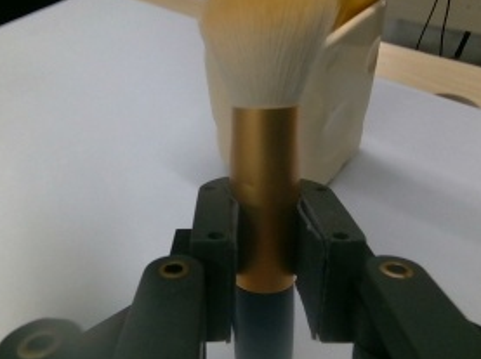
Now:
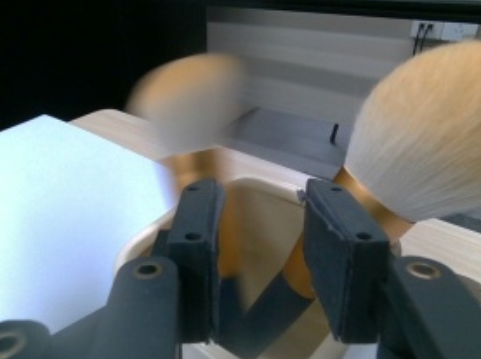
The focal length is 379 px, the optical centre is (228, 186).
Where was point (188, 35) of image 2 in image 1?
out of view
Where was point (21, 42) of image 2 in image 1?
out of view
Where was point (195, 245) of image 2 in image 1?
on the gripper
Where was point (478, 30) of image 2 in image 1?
out of view
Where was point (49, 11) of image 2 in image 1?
out of view
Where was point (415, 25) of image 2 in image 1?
out of view
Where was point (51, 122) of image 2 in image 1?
out of view
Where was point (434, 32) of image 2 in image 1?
out of view
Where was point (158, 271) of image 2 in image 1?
on the gripper
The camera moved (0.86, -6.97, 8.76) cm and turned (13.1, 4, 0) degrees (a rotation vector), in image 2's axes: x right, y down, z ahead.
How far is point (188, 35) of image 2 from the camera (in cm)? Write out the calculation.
Match in image 1: out of view, so can't triangulate
Depth by eye ≈ 125.2 cm
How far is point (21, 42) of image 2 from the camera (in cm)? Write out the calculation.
Match in image 1: out of view, so can't triangulate
Depth by eye ≈ 122.3 cm
